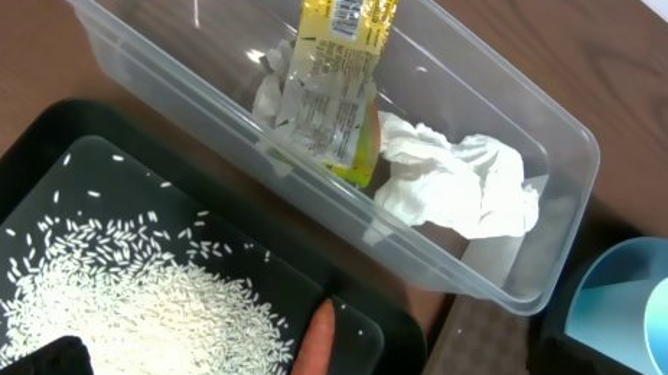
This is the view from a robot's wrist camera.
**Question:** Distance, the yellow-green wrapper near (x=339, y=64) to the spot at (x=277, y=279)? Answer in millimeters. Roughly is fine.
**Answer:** roughly 144 millimetres

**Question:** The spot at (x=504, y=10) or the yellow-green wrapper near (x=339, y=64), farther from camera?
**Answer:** the spot at (x=504, y=10)

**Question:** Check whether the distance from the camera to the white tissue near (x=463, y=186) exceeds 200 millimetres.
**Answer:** yes

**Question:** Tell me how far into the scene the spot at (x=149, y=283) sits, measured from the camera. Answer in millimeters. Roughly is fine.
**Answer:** roughly 282 millimetres

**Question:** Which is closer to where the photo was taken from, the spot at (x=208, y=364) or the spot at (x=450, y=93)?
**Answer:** the spot at (x=208, y=364)

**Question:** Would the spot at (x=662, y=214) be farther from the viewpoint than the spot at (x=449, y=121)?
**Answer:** yes

